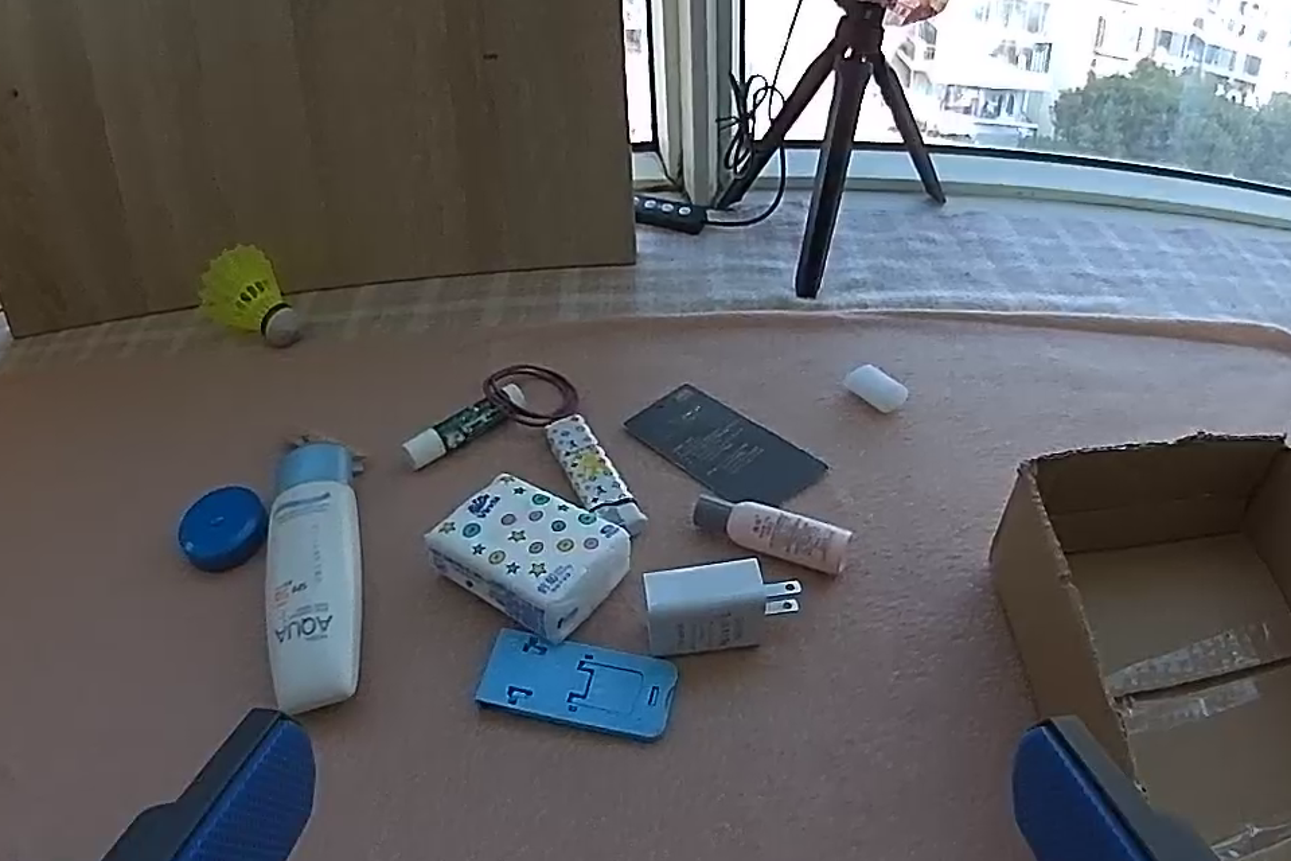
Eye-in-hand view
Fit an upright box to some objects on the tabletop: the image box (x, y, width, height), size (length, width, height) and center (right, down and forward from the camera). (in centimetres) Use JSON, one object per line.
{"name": "white power adapter", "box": [643, 558, 158, 99], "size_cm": [6.1, 2.2, 3.5], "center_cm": [3.1, 7.4, 32.8]}
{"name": "white lotion bottle", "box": [265, 440, 97, 274], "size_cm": [13.6, 4.3, 2.9], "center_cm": [-14.9, 6.5, 35.6]}

